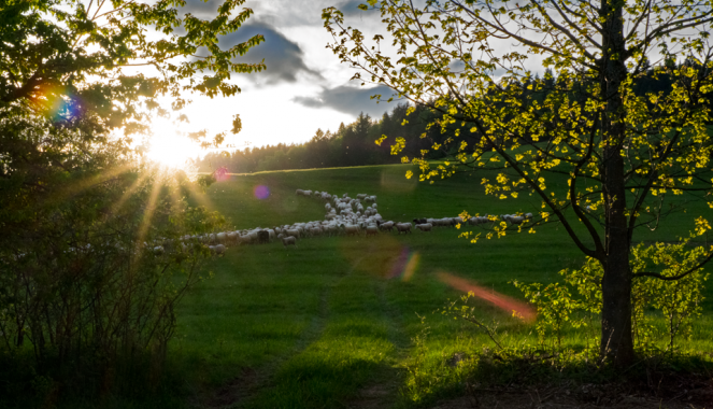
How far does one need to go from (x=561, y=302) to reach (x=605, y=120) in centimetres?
341

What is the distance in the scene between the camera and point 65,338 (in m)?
8.68

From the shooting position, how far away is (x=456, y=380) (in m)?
8.26

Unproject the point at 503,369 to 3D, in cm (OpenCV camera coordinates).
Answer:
(251, 281, 813)

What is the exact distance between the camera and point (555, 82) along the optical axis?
7602mm

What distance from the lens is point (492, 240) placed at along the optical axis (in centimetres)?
3041

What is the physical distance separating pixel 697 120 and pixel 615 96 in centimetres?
119

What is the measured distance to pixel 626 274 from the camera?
7.94 metres

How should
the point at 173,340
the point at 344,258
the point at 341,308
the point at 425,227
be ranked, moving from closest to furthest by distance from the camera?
the point at 173,340
the point at 341,308
the point at 344,258
the point at 425,227

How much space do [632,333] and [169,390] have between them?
8521mm

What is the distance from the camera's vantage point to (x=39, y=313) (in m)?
8.50

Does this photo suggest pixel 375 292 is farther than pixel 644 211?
Yes

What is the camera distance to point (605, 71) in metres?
7.23

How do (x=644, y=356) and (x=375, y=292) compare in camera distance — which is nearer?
(x=644, y=356)

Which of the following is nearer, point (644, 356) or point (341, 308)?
point (644, 356)

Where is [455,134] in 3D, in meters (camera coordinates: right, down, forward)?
(1.64, -1.17, 7.92)

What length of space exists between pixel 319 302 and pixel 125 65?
1071 centimetres

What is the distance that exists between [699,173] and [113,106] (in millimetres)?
9926

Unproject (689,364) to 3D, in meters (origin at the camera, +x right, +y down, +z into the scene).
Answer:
(5.49, 2.63, 7.88)

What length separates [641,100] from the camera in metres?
6.94

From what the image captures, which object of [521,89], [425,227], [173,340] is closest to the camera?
[521,89]

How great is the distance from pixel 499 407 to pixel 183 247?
6.64 metres

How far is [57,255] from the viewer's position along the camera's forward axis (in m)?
7.78
